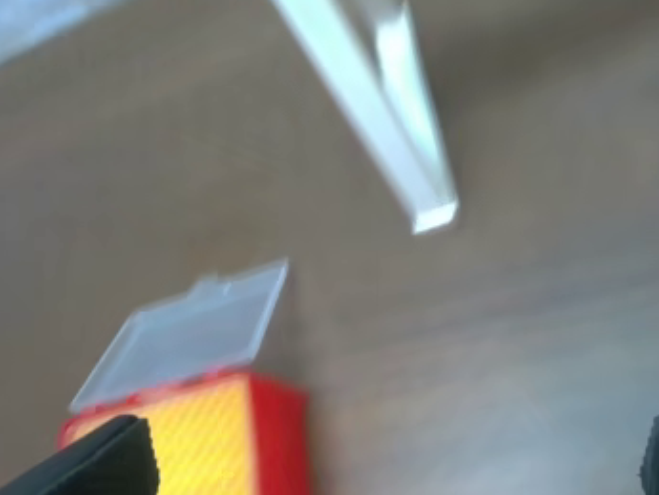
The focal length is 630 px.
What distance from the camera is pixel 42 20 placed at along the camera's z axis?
2.032 ft

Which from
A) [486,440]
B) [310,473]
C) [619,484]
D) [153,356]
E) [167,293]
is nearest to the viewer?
[619,484]

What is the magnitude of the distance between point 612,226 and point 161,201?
317mm

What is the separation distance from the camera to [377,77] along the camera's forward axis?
0.281m

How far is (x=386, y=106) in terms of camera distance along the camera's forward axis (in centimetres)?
28.9

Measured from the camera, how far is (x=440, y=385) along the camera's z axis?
1.085 feet

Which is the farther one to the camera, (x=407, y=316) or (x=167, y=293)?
(x=167, y=293)

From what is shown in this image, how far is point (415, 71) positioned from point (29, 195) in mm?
348

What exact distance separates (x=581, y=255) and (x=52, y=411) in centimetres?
36.4

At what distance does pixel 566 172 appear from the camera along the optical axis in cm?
33.8

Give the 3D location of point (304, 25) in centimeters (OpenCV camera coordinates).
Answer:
(-1.0, -9.1, 25.7)

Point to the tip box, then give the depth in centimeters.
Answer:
(203, 455), 31.6 centimeters

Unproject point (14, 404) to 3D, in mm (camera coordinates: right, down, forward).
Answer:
(-221, 111, 471)

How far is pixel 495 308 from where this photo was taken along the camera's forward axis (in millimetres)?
330

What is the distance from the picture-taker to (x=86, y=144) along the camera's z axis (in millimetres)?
542

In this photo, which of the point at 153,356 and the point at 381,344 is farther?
the point at 153,356

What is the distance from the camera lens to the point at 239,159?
45.6 cm

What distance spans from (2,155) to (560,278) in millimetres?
503
